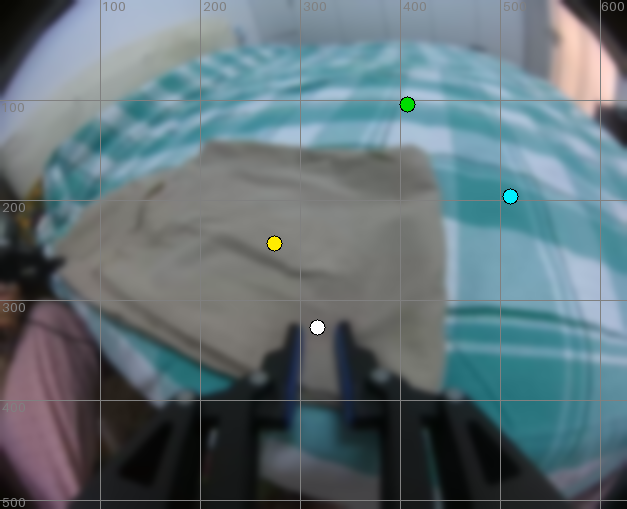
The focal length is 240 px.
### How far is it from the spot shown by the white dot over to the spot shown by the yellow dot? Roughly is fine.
6 centimeters

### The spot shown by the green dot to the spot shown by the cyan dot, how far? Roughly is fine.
24 centimeters

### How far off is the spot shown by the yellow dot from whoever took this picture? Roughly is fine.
15 centimeters

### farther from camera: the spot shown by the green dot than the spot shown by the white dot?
Yes

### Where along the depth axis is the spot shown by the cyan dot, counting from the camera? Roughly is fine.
16 centimeters

